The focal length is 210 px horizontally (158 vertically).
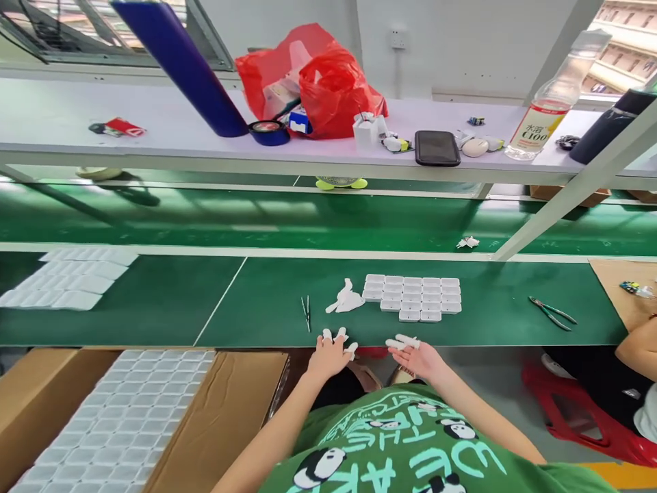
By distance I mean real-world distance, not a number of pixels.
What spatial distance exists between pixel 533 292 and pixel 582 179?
47.6 cm

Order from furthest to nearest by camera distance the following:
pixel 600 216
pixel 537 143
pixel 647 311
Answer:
pixel 600 216, pixel 647 311, pixel 537 143

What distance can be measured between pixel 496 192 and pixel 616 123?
0.792 meters

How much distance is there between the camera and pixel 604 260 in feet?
1.611

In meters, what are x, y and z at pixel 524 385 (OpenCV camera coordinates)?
(1.004, 1.009, 0.844)

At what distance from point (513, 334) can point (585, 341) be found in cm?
22.3

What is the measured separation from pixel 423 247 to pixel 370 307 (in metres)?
0.331

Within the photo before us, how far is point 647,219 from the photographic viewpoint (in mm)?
546

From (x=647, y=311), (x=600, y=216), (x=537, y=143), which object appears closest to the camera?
(x=537, y=143)

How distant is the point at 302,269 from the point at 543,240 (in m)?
0.949

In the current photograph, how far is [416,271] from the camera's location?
68.0 centimetres

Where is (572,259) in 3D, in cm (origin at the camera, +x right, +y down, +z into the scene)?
(87.5, 6.3, 53.7)

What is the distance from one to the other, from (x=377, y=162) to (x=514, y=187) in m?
1.055

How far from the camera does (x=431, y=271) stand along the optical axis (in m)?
0.672

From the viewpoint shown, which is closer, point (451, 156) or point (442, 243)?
point (451, 156)

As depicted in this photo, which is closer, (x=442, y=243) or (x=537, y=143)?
(x=537, y=143)

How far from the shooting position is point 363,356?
3.577 feet

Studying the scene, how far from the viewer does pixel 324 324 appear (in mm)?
658

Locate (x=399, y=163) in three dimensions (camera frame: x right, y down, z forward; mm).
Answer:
(127, -208, 388)

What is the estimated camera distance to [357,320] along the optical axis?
25.10 inches

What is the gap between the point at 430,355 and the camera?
1.409ft

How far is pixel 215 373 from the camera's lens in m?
0.723

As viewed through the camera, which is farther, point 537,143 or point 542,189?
point 542,189
